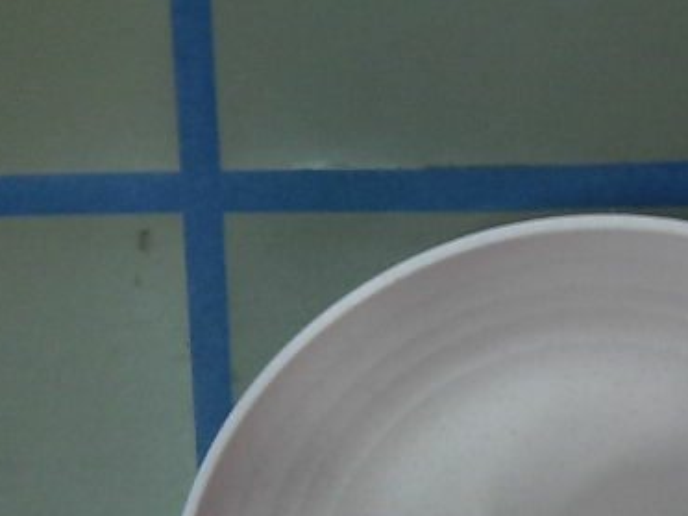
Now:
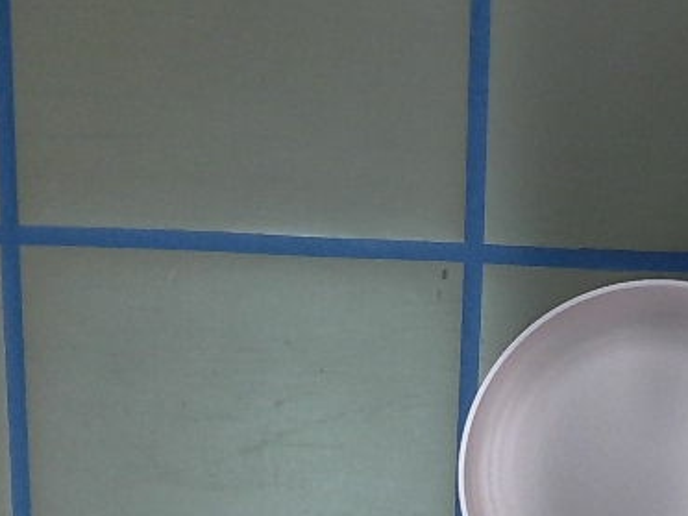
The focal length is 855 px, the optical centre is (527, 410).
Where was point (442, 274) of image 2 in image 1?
[142, 237]
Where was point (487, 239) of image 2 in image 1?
[224, 160]
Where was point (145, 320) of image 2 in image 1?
out of view
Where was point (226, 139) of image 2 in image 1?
out of view
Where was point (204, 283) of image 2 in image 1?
out of view
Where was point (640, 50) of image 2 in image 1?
out of view
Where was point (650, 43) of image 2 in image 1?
out of view
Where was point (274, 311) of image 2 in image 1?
out of view
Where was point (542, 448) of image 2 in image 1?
out of view
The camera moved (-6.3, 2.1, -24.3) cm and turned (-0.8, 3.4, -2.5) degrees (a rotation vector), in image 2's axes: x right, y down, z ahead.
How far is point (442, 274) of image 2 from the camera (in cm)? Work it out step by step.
In image 1: (142, 237)
Lens distortion: small
With the camera's turn undone = (142, 237) rotated by (0.8, -3.4, 2.5) degrees = (86, 201)
Shift in x = 86 - 442 = -356 px
Pixels from centre = 86 - 527 = -441 px
Depth = (focal length * move right - pixels from centre * move ahead) / shift = (855 * (-6.3) - (-441) * (-24.3)) / (-356) = (-5386.5 - 10716.3) / (-356) = -16102.8 / (-356) = 45.2 cm
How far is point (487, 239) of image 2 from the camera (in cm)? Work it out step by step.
In image 1: (224, 160)
Lens distortion: small
With the camera's turn undone = (224, 160) rotated by (0.8, -3.4, 2.5) degrees = (176, 127)
Shift in x = 176 - 487 = -311 px
Pixels from centre = 176 - 527 = -351 px
Depth = (focal length * move right - pixels from centre * move ahead) / shift = (855 * (-6.3) - (-351) * (-24.3)) / (-311) = (-5386.5 - 8529.3) / (-311) = -13915.8 / (-311) = 44.7 cm
